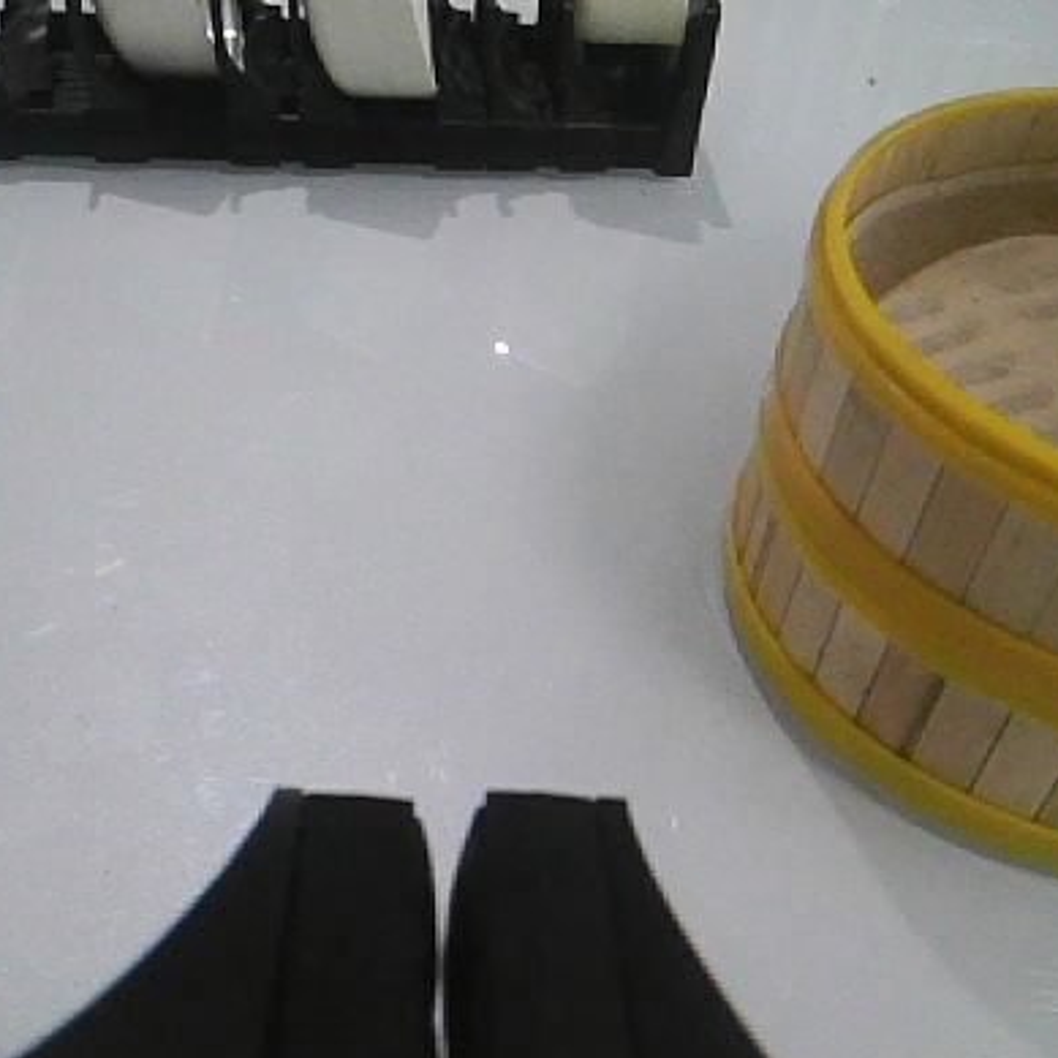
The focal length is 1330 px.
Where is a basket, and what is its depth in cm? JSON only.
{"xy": [1021, 529], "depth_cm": 31.4}
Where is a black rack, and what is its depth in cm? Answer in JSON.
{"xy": [531, 96], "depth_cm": 63.2}
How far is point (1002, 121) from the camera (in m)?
0.411
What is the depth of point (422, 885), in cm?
10.0
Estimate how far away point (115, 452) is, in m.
0.477
